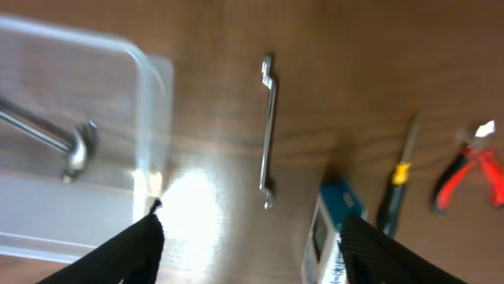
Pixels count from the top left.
[request] If this photo were flipped vertically, which side of the pliers @ x=473, y=156 would the wrench @ x=268, y=81 appear on, left or right?
[reply] left
[request] Putting the wrench @ x=268, y=81 and the pliers @ x=473, y=156 in a lunchbox without changing their sideways order in the image, on which side does the pliers @ x=473, y=156 end up: right or left?
[reply] right
[request] In a per-half count of items, which half's total, right or left, does the container @ x=79, y=77 not add to?
[reply] right
[request] Suppose you stand behind the camera facing the same way. Which shoulder, right or left, is the container @ x=79, y=77 farther from?
[reply] right
[request] Suppose a toy car drives from the yellow-and-black screwdriver @ x=389, y=210 straight to the photo's left side. Does it have to cross the middle of the photo?
[reply] yes
